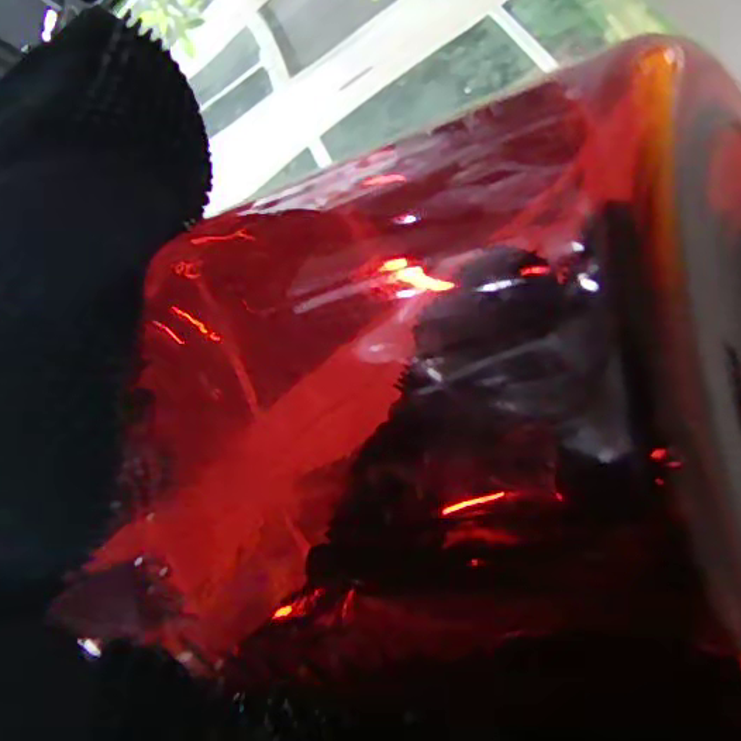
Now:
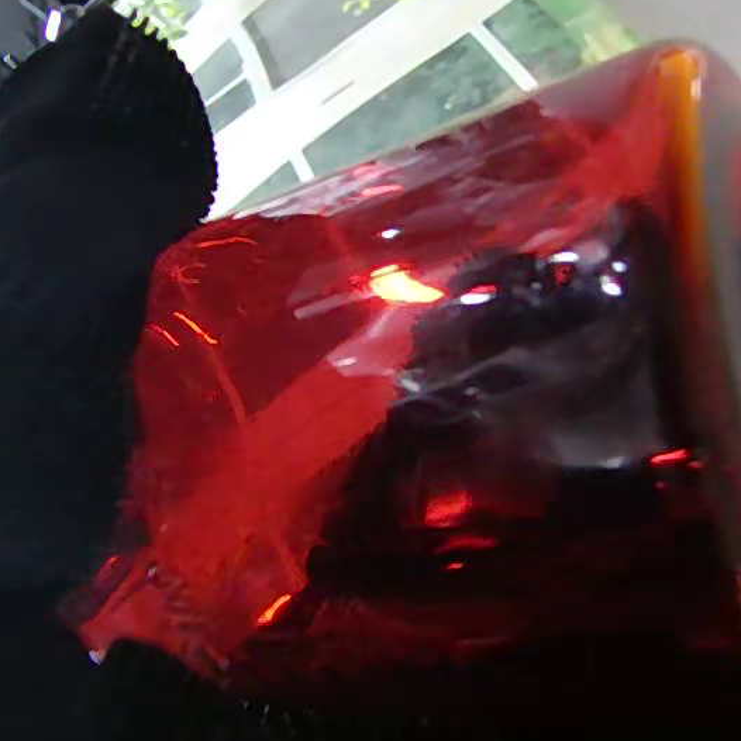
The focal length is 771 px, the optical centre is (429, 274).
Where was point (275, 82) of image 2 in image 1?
[292, 69]
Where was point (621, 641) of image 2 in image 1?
moved
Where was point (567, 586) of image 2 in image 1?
moved
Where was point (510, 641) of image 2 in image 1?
moved
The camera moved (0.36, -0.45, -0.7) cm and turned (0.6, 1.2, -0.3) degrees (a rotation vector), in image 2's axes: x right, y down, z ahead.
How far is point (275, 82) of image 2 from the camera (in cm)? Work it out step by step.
Same point in image 1: (292, 69)
Lens distortion: small
Without the rotation = (292, 69) rotated by (-0.6, -1.2, 0.3) degrees = (277, 76)
Parallax in y = 76 − 82 = -6 px, too small to triangulate
Depth ≈ 82.9 cm
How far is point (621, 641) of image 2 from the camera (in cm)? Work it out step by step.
Same point in image 1: it moved, so can't triangulate
Depth ≈ 7.0 cm
